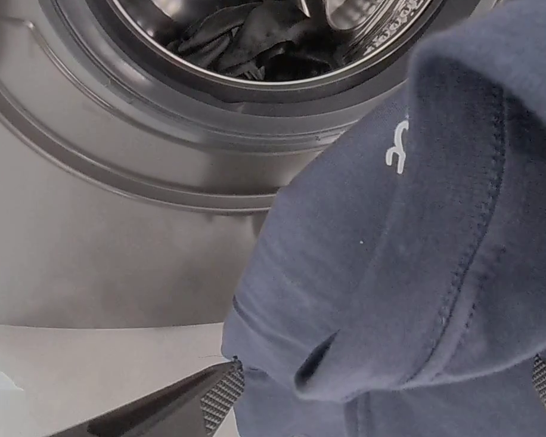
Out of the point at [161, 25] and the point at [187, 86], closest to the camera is the point at [187, 86].
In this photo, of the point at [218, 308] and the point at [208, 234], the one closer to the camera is the point at [208, 234].
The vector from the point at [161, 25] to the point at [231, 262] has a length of 328 mm.
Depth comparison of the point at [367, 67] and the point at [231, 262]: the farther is the point at [231, 262].
